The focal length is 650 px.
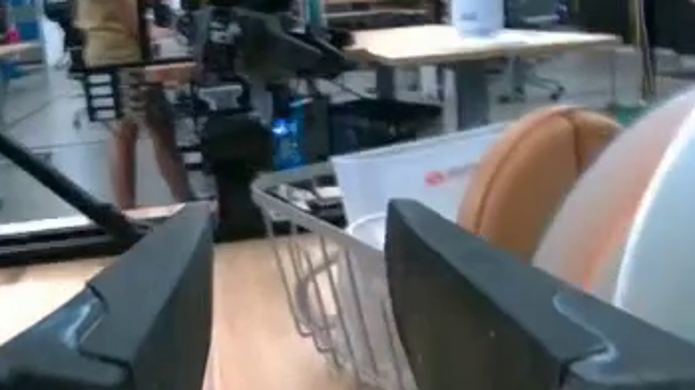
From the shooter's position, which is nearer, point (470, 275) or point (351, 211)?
point (470, 275)

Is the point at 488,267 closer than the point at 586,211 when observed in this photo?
Yes

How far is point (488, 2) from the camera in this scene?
211.4 centimetres

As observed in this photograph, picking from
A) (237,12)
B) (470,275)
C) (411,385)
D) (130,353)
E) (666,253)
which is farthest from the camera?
(237,12)

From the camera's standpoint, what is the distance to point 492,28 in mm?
2164

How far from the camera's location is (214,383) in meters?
0.504

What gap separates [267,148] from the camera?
2.477ft

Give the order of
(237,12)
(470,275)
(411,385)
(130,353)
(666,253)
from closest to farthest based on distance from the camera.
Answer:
(130,353) → (470,275) → (666,253) → (411,385) → (237,12)

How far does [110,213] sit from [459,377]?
29.17 inches

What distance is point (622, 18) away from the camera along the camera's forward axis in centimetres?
370.2

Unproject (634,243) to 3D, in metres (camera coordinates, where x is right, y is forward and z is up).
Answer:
(0.112, 0.287, -0.018)

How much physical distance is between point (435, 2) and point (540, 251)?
13.623ft

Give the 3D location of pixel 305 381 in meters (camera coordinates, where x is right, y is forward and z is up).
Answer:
(-0.033, 0.501, -0.138)

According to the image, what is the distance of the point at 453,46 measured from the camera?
218.9 cm

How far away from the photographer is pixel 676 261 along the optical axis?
279mm

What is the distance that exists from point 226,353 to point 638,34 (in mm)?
3563

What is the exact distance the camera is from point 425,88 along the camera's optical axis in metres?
3.036

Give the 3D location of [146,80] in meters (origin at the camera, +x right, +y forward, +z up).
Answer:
(-0.706, 2.193, 0.400)

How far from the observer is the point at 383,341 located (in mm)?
452

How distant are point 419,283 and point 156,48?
2.331 meters

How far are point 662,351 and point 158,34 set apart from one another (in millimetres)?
2395

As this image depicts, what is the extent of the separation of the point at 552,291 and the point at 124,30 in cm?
243.5

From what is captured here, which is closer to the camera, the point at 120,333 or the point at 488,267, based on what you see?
the point at 120,333
